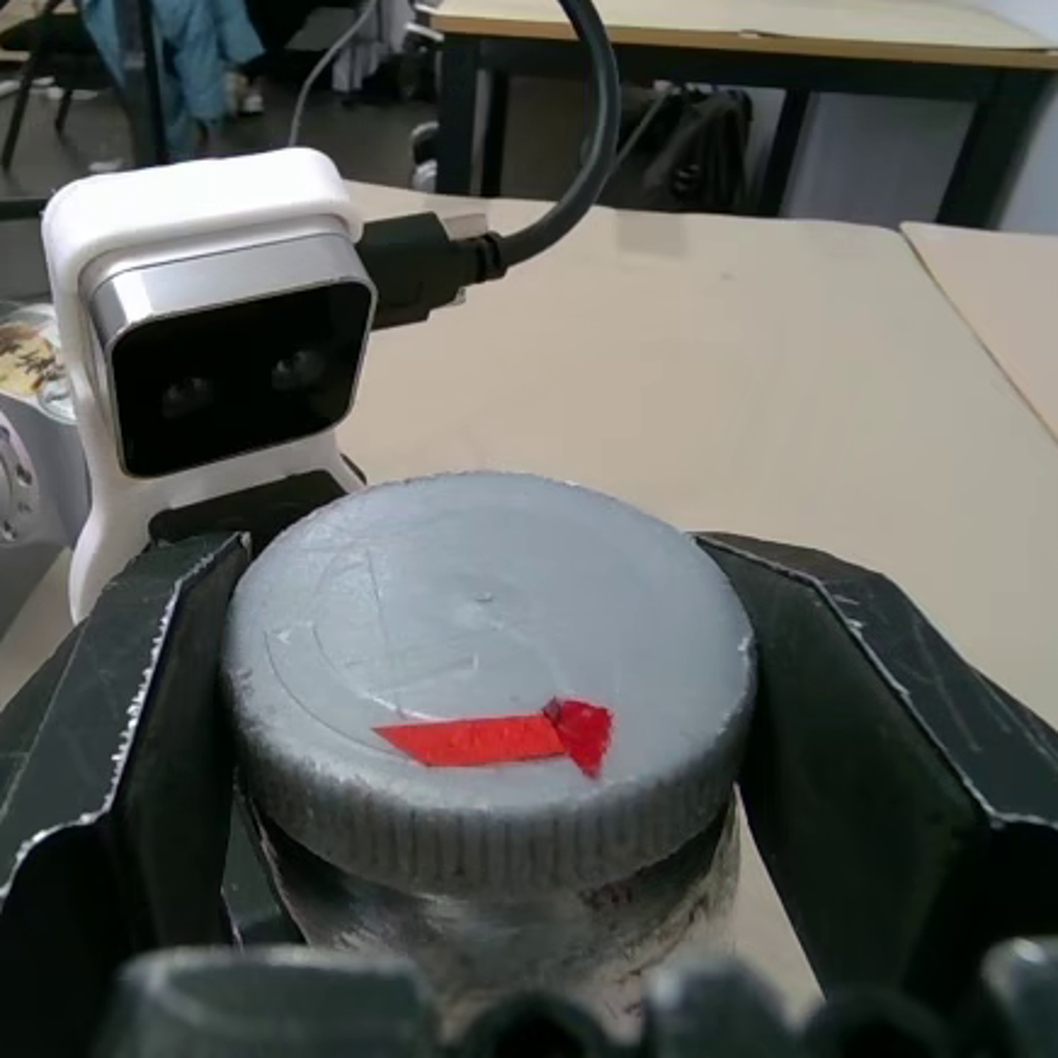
gripper opening for the grey lid (centimetres): 4
